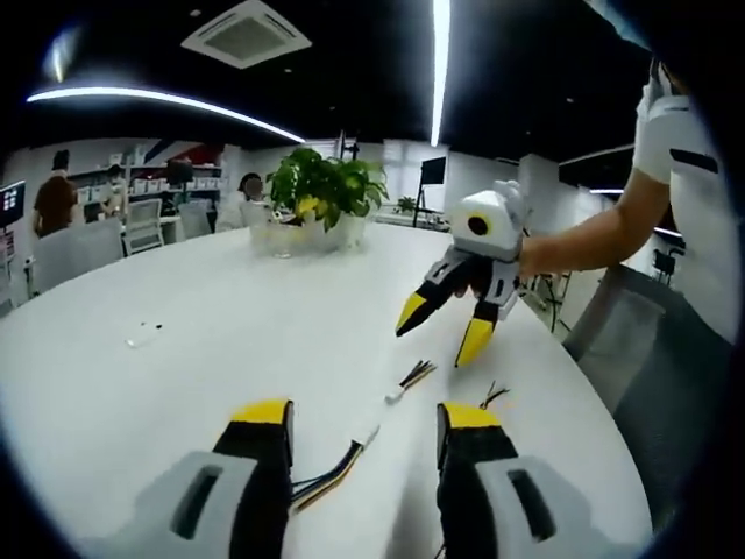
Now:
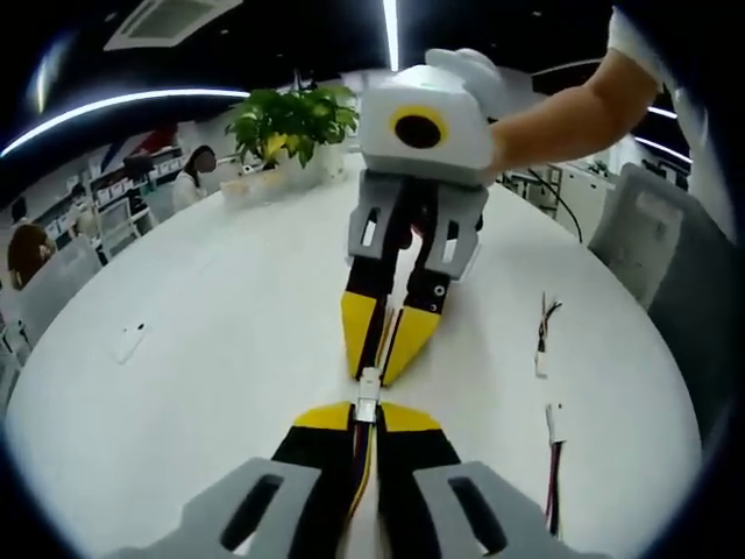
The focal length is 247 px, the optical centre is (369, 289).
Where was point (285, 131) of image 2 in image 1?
[318, 195]
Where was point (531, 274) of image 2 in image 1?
[491, 363]
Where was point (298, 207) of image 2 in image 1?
[313, 268]
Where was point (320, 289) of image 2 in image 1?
[312, 342]
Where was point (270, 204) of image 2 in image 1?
[290, 257]
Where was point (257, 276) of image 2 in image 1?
[265, 319]
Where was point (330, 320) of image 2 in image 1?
[312, 367]
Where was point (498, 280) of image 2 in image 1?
hidden
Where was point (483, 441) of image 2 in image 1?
[399, 475]
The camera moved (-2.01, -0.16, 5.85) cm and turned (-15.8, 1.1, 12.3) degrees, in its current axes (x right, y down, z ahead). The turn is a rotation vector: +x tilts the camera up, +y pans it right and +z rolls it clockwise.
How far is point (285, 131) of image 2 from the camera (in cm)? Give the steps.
Match in image 1: (318, 195)
Lens distortion: too large to triangulate
Depth by eye: about 47.7 cm
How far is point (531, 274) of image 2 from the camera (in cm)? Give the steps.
Match in image 1: (491, 363)
Lens distortion: too large to triangulate
Depth by eye: about 21.8 cm
